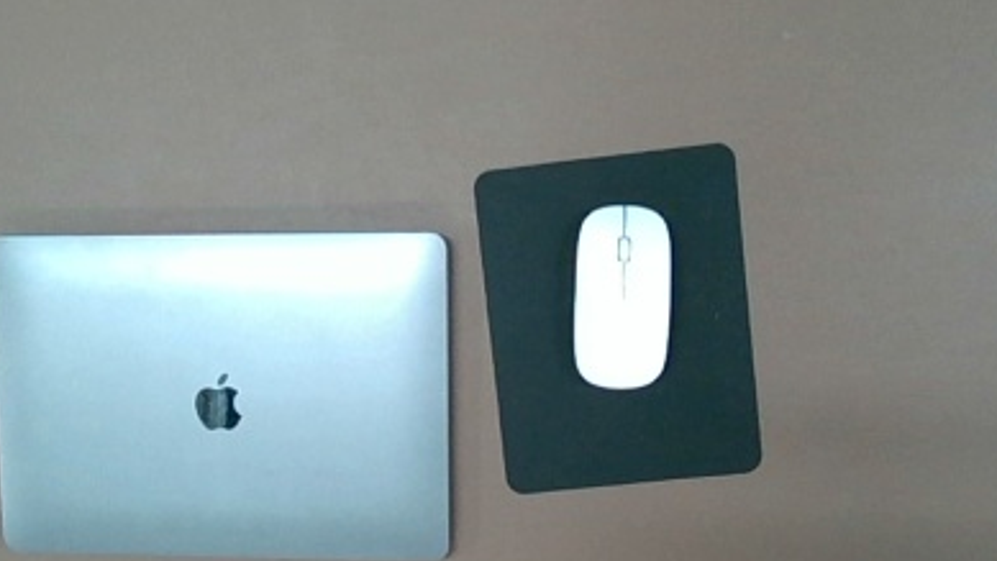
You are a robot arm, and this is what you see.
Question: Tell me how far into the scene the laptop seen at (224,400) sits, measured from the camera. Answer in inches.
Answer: About 25.4 inches from the camera.

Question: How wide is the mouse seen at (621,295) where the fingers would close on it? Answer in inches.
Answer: My estimate is 2.3 inches.

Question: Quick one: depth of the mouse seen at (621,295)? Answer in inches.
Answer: Depth: 24.1 inches.

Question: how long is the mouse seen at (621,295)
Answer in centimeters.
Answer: Maybe 11.2 centimeters.

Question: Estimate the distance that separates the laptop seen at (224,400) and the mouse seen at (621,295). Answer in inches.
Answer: 10.4 inches

